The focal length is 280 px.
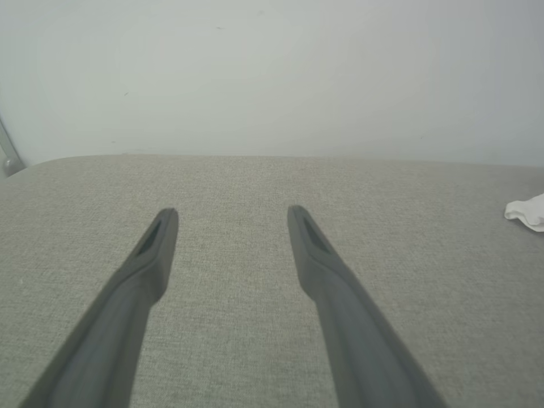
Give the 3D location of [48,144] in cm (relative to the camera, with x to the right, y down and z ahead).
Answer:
(-55.0, -14.6, 62.0)

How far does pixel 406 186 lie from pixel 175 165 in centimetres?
30.6

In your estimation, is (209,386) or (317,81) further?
(317,81)

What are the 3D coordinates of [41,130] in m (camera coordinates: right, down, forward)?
(-0.552, -0.177, 0.598)

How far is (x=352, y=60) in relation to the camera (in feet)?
1.700

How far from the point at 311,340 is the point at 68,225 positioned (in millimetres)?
254

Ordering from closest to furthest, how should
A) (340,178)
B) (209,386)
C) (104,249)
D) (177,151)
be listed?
(209,386), (104,249), (340,178), (177,151)

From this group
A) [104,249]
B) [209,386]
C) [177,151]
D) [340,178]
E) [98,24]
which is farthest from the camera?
[177,151]

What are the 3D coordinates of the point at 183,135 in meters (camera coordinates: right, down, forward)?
(-0.200, -0.155, 0.606)

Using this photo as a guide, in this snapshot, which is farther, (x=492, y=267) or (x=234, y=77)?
(x=234, y=77)

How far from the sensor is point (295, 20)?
18.97 inches

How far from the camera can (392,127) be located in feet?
1.932

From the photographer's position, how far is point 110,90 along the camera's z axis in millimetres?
549

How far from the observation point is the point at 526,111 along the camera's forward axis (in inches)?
22.39

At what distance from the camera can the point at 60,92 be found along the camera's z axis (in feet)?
1.803

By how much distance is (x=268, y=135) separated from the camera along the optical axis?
0.603 meters

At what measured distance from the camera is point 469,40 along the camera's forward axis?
49.9 centimetres

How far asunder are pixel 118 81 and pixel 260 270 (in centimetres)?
53.8

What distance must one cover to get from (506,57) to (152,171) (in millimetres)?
651

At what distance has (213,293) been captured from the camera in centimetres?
20.5

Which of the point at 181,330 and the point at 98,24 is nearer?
the point at 181,330

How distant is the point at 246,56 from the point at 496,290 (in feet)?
1.654

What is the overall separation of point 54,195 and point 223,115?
36.2 centimetres
